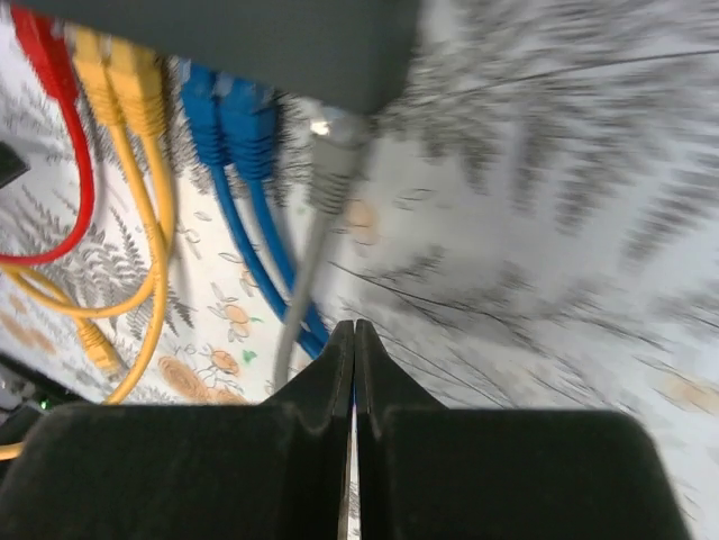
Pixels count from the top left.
1. Determine the additional camera distance of the spot at pixel <172, 160> over the spot at pixel <646, 194>. Answer in inches.
2.7
2. Find the distance between the spot at pixel <139, 110> and the camera. Answer in inches.
5.6
3. How far away from the viewer does the spot at pixel <538, 170> sit? Answer in inches.
4.4
4. How far back from the lens is the spot at pixel <38, 502>? Answer in inches.
1.2
5. Of the two, the spot at pixel <492, 244> and the spot at pixel <238, 54>, which is closest to the camera?
spot at pixel <238, 54>
